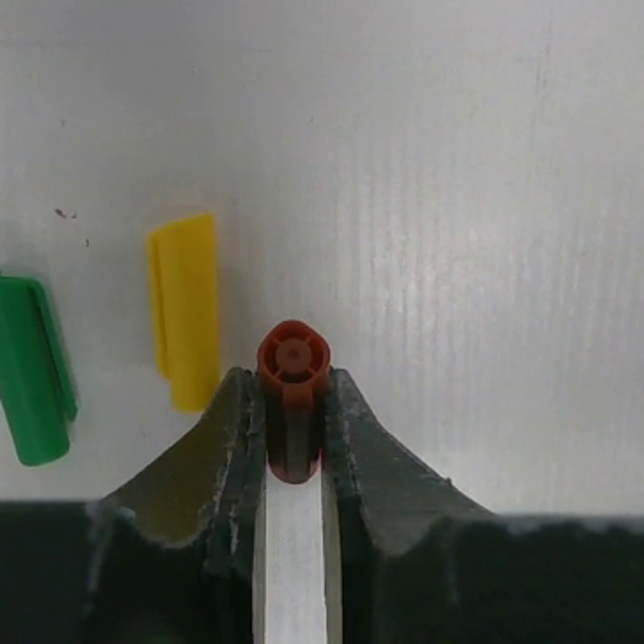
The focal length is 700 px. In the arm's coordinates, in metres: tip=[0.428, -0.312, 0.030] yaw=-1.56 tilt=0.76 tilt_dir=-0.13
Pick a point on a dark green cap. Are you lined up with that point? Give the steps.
Dark green cap: pixel (11, 311)
Where the gripper would land, going straight down: (299, 383)
Error right in the picture ≈ -0.059 m
Error up in the picture ≈ 0.017 m
Picture right, in the arm's axes = (cos(yaw), sin(yaw)) = (cos(-1.56), sin(-1.56)) = (0.011, -1.000)
Picture up, in the arm's axes = (-sin(yaw), cos(yaw)) = (1.000, 0.011)
Move = error right × picture right + error up × picture up = -0.059 × (0.011, -1.000) + 0.017 × (1.000, 0.011) = (0.016, 0.059) m
Target = tip + move = (0.428, -0.312) + (0.016, 0.059) = (0.444, -0.253) m
Distance to move = √(0.016² + 0.059²) = 0.061 m
Lined up (within 0.02 m)? 0.061 ≥ 0.02, so no
